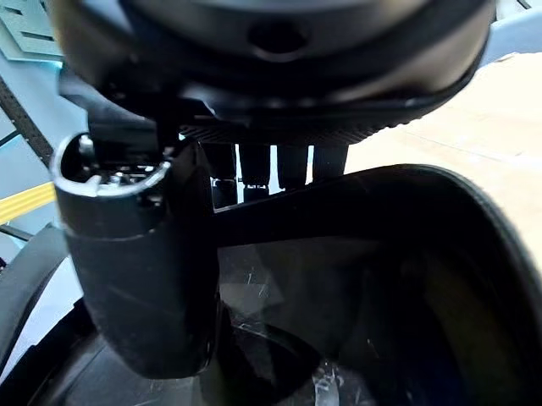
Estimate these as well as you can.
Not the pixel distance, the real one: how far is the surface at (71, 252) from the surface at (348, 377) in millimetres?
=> Roughly 106mm
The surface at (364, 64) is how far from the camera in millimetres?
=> Roughly 48mm
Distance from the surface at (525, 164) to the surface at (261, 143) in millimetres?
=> Roughly 147mm
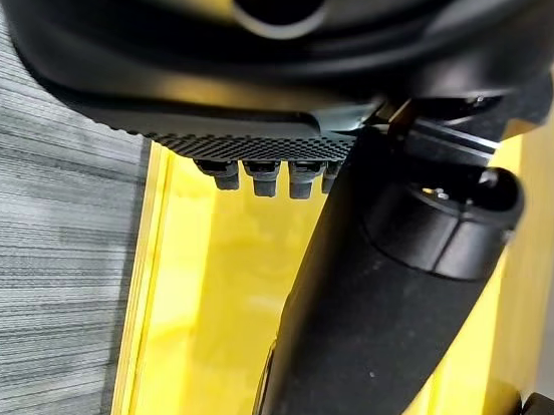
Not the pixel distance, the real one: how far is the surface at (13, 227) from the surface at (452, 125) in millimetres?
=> Roughly 639mm
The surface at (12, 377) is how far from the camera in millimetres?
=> Roughly 514mm
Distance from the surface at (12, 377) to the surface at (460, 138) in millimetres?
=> Roughly 719mm
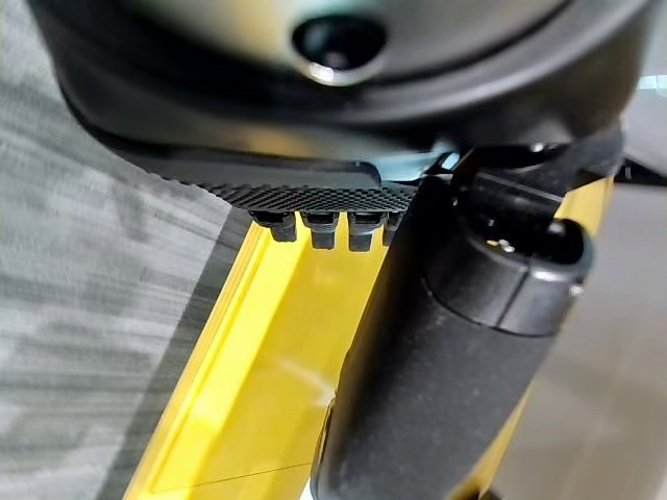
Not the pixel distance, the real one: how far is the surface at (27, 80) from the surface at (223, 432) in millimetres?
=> Roughly 646mm
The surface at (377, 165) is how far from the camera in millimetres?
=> Roughly 62mm
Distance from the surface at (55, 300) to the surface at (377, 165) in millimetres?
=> Roughly 691mm
